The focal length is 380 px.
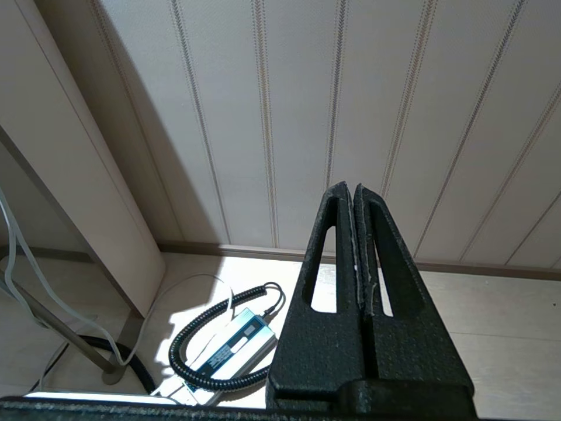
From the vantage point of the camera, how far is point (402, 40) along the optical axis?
0.408 m

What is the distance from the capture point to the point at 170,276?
0.806 meters

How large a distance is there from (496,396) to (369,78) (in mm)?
532

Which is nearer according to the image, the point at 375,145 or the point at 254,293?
the point at 375,145

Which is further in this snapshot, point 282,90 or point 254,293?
point 254,293

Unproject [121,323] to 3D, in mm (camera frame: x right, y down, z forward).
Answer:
(-300, 214, 752)

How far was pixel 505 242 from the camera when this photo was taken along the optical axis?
2.108 ft

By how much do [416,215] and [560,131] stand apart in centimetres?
24.3

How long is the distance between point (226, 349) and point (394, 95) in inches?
18.83

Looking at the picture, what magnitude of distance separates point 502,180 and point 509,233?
140 mm

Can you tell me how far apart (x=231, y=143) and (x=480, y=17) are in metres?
0.365

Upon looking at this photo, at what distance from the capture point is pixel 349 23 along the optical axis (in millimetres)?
407

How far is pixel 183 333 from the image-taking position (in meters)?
0.689

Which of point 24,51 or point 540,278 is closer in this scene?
point 24,51

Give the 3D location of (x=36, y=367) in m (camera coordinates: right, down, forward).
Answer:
(-0.431, 0.279, 0.716)

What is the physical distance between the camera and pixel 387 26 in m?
0.401

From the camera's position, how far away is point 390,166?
552 mm

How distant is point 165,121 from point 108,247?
0.703 ft

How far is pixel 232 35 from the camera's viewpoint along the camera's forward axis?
0.451 metres

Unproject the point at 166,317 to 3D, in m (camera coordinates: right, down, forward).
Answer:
(-0.216, 0.204, 0.748)

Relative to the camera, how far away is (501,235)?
62.7cm
